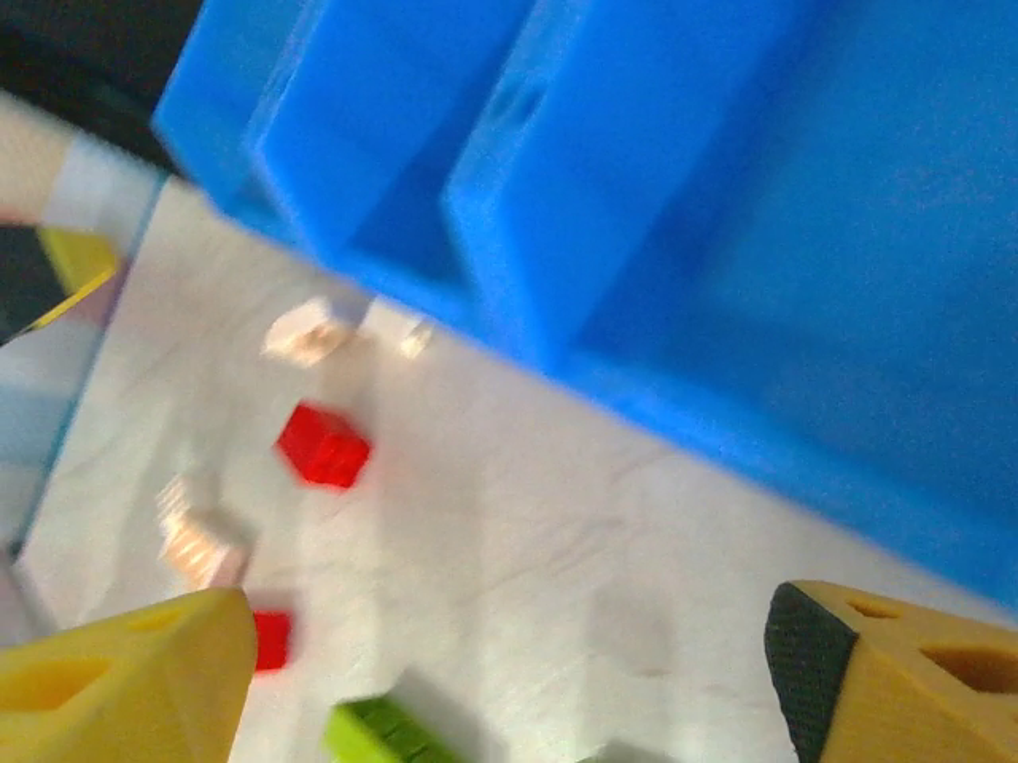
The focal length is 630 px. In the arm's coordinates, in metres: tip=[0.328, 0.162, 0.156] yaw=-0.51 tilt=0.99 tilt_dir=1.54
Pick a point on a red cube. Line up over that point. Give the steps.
Red cube: pixel (322, 447)
Spot straight below the gripper: (765, 621)
Offset right in the picture ≈ -0.200 m
Offset up in the picture ≈ 0.087 m
Picture right, in the arm's axes = (cos(yaw), sin(yaw)) = (cos(-0.51), sin(-0.51)) = (0.873, -0.488)
Picture up, in the arm's axes = (-sin(yaw), cos(yaw)) = (0.488, 0.873)
Move = offset right × picture right + offset up × picture up = -0.200 × (0.873, -0.488) + 0.087 × (0.488, 0.873) = (-0.132, 0.174) m
Target = tip + move = (0.328, 0.162) + (-0.132, 0.174) = (0.196, 0.336) m
Distance to move = √((-0.132)² + 0.174²) = 0.218 m
Already lined up (within 0.02 m)? 0.218 ≥ 0.02, so no
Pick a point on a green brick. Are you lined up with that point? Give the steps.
Green brick: pixel (390, 736)
Spot straight below the gripper: (765, 621)
Offset right in the picture ≈ -0.152 m
Offset up in the picture ≈ -0.043 m
Picture right, in the arm's axes = (cos(yaw), sin(yaw)) = (cos(-0.51), sin(-0.51)) = (0.873, -0.488)
Picture up, in the arm's axes = (-sin(yaw), cos(yaw)) = (0.488, 0.873)
Move = offset right × picture right + offset up × picture up = -0.152 × (0.873, -0.488) + (-0.043) × (0.488, 0.873) = (-0.154, 0.037) m
Target = tip + move = (0.328, 0.162) + (-0.154, 0.037) = (0.174, 0.199) m
Distance to move = √((-0.154)² + 0.037²) = 0.158 m
Lined up (within 0.02 m)? 0.158 ≥ 0.02, so no
